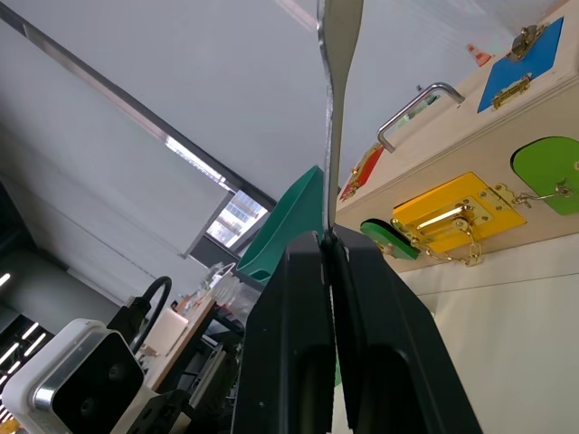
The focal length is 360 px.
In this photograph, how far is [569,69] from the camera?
21.6cm

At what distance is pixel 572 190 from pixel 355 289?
28.6cm

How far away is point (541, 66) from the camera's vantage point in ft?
0.808

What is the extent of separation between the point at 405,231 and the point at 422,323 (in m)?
0.365

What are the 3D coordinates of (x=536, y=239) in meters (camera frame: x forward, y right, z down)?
(0.323, 0.228, 0.022)

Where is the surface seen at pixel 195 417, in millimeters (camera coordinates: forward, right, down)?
(181, -48, 104)

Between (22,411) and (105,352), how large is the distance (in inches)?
1.40

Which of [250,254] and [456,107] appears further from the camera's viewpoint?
[250,254]

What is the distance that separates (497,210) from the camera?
31.9 centimetres

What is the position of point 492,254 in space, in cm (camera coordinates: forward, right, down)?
(36.9, 21.3, 4.1)

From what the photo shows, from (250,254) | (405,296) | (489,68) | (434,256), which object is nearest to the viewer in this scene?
(405,296)

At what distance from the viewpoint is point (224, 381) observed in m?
0.200

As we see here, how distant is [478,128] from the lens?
27.4 centimetres

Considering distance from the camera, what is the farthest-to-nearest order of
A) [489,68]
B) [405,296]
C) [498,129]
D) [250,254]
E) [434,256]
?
[250,254], [434,256], [489,68], [498,129], [405,296]

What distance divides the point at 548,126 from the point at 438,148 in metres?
0.088

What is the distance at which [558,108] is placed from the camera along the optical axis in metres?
0.229

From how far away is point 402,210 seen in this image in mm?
380

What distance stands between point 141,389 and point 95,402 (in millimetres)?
34

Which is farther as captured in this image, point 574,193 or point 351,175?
point 351,175

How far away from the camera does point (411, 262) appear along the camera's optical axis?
459 mm

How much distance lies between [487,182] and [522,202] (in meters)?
0.032

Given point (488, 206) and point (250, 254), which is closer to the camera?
point (488, 206)

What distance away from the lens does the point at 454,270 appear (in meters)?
0.406
